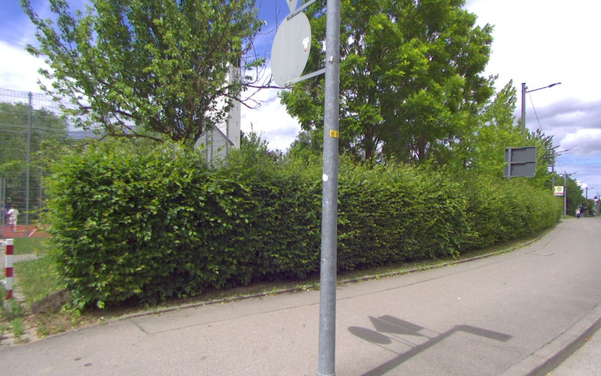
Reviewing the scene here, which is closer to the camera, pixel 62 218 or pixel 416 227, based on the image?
pixel 62 218

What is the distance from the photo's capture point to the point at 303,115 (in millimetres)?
11144

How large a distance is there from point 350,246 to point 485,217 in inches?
232

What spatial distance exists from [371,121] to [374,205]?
3.45m

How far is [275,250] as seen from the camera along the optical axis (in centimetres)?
629

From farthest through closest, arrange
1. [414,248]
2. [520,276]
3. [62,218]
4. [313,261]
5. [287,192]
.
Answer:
[414,248] → [520,276] → [313,261] → [287,192] → [62,218]

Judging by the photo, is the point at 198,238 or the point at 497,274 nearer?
the point at 198,238

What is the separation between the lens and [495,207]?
1192cm

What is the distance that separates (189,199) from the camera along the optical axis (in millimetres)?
5232

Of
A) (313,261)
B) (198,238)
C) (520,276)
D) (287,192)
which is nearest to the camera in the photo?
(198,238)

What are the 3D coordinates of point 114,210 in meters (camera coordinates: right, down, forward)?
(-2.22, 0.26, 4.82)

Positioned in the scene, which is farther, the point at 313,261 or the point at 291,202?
the point at 313,261

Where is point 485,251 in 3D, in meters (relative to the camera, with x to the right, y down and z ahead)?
(5.12, 1.68, 11.23)

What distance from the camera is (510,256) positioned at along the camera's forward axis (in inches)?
422

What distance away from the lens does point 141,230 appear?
4.87 metres

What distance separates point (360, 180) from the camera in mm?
7467

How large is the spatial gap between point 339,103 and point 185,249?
376 cm

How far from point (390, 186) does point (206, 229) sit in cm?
392

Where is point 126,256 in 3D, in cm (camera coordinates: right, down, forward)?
(-208, 79, 481)

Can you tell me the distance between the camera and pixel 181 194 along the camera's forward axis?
5259 mm

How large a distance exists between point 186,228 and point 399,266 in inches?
188

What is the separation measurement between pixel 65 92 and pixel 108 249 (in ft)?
12.1

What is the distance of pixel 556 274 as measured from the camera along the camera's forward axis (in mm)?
8223
